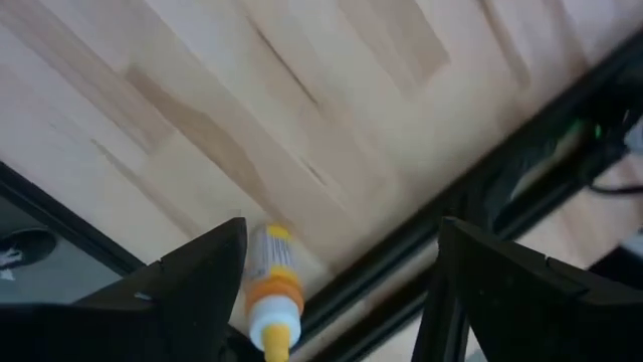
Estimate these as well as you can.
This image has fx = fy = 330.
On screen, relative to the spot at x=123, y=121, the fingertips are lower.
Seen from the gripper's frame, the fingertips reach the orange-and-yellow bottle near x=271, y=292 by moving 3.9 cm to the left, 7.4 cm down and 6.3 cm forward.
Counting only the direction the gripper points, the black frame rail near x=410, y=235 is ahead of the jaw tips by 14.1 cm.
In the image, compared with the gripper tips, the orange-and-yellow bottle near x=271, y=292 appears lower.
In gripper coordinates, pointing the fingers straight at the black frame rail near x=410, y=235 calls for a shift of 6.4 cm to the right and 8.1 cm down.
